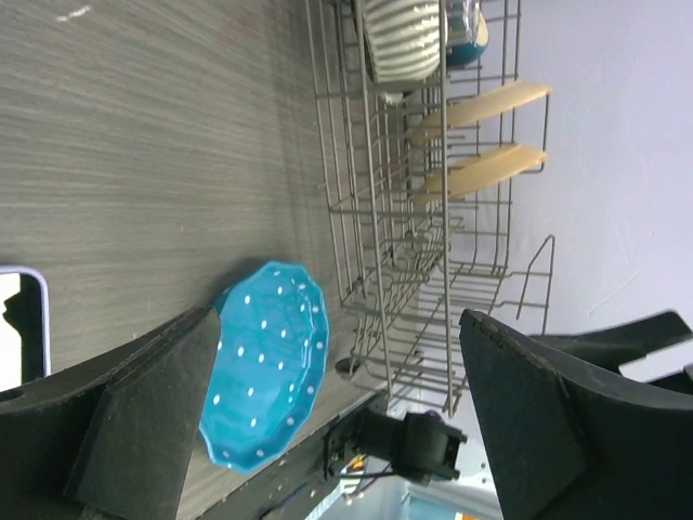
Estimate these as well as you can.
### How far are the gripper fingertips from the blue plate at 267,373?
~29.5 cm

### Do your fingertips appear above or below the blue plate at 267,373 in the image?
above

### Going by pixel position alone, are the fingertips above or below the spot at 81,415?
above

